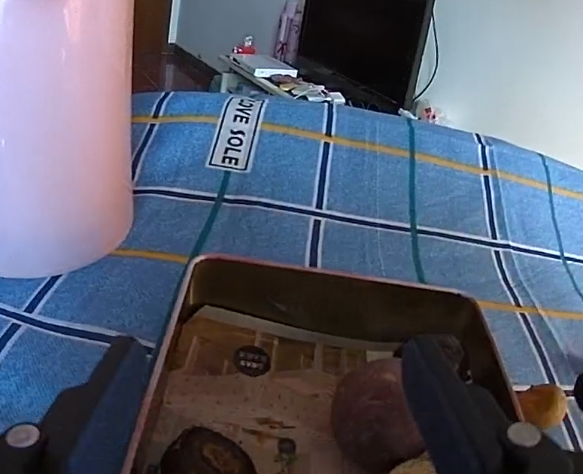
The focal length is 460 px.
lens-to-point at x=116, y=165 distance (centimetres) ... 28
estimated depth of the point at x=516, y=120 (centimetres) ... 140
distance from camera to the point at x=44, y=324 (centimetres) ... 22
